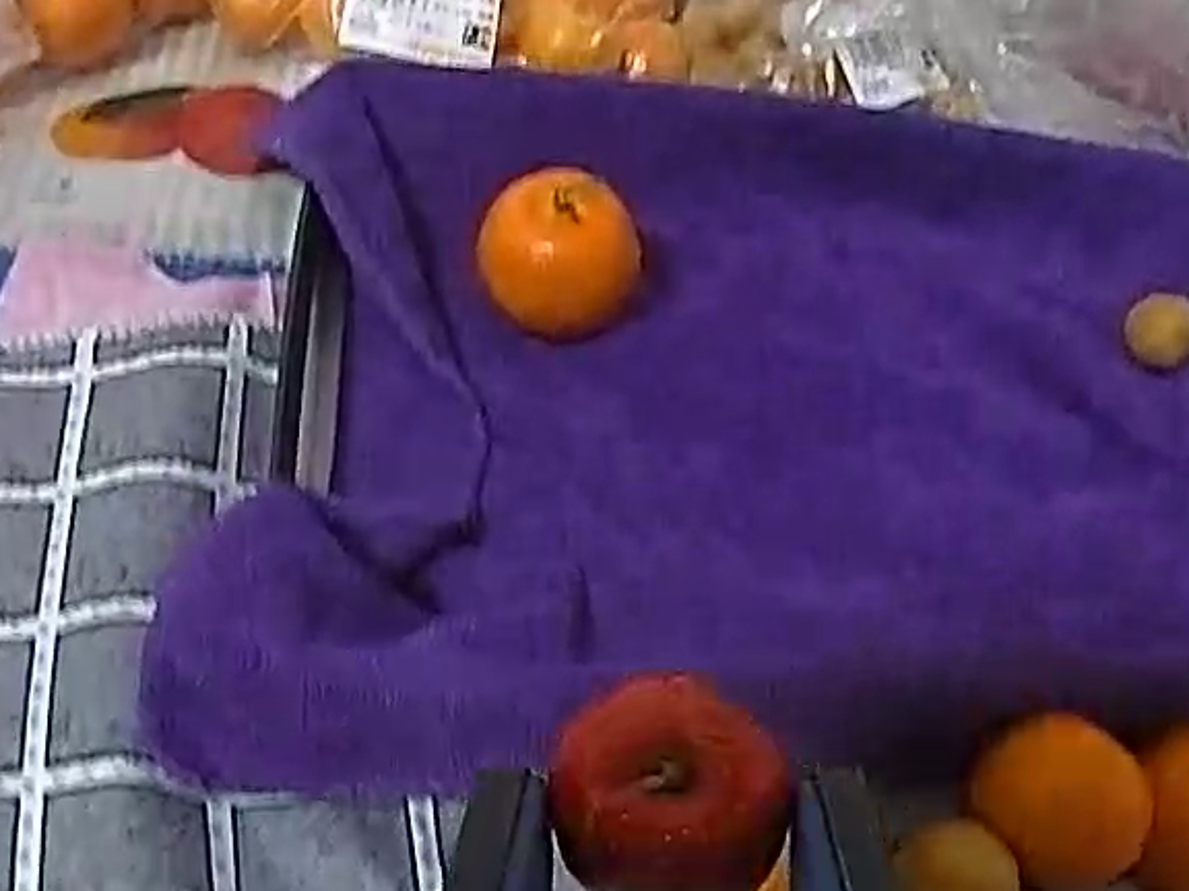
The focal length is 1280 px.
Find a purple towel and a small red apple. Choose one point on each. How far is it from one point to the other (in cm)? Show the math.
Purple towel: pixel (865, 471), depth ≈ 32.9 cm
Small red apple: pixel (669, 786), depth ≈ 11.5 cm
Difference across the image ≈ 6.1 cm
Depth difference = 32.9 − 11.5 = 21.4 cm
Total distance = √(difference across the image² + depth difference²) = √(6.1² + 21.4²) = 22.3 cm
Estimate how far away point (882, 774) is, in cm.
26.6
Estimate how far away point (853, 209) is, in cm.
39.4
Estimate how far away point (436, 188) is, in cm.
35.5
